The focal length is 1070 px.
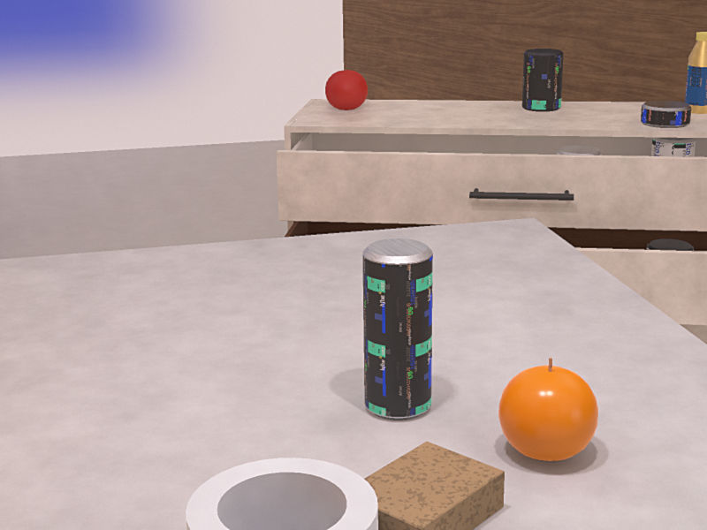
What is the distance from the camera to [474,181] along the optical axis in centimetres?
175.7

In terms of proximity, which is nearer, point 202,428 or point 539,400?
point 539,400

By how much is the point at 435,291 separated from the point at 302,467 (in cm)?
46.1

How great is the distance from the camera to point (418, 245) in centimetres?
80.9

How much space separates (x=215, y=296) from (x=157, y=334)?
0.109m

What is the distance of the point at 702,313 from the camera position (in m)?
1.700

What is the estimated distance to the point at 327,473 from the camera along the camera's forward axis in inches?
25.83

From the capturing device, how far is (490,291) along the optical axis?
109.6cm

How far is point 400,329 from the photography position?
0.798 meters

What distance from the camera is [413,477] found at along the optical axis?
0.690m

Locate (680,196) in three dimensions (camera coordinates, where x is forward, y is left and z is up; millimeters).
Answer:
(1717, -526, 110)

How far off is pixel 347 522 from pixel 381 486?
0.079 metres

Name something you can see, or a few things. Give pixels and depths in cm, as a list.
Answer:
- can (398, 328): 79.8 cm
- box (436, 490): 67.4 cm

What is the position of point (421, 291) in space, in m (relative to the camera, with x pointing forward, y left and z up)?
(0.795, -0.051, -0.020)

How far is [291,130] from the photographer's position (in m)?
1.927

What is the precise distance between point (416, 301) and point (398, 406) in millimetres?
86

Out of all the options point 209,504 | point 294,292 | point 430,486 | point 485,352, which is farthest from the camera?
point 294,292

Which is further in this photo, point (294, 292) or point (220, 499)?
point (294, 292)
